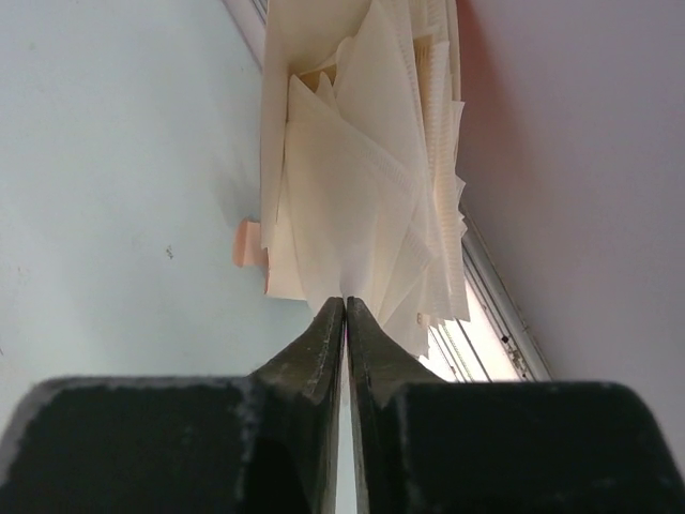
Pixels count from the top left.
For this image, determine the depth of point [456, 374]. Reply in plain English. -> From the lens, point [456, 374] is about 28.4 cm away.
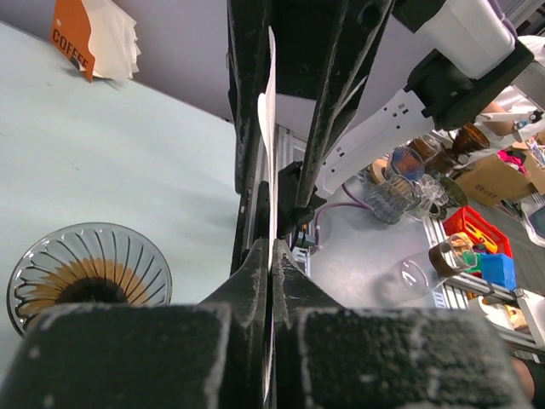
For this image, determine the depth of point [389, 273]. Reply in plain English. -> From the lens, point [389, 273] is about 73.0 cm away.
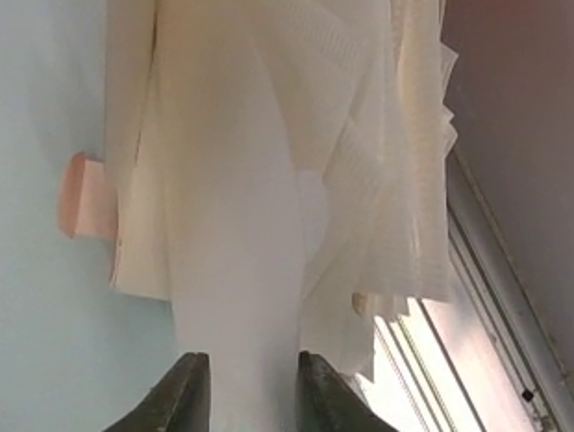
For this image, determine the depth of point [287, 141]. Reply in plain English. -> From the lens, point [287, 141] is about 16.4 cm away.
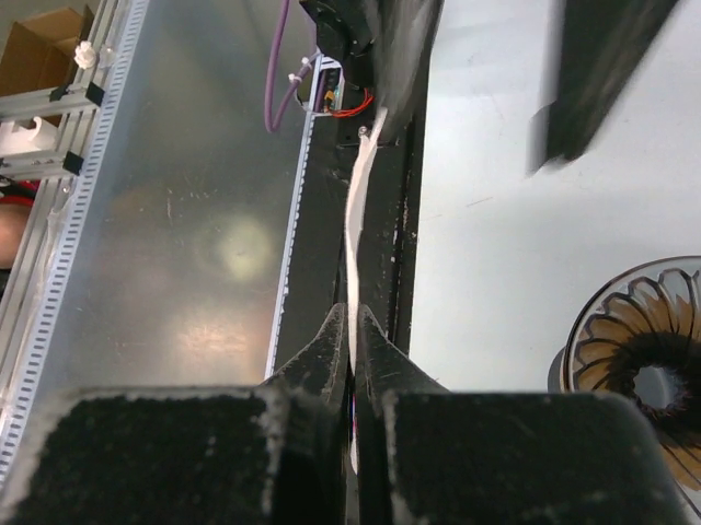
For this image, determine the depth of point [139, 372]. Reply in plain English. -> From the lens, point [139, 372] is about 50.8 cm away.
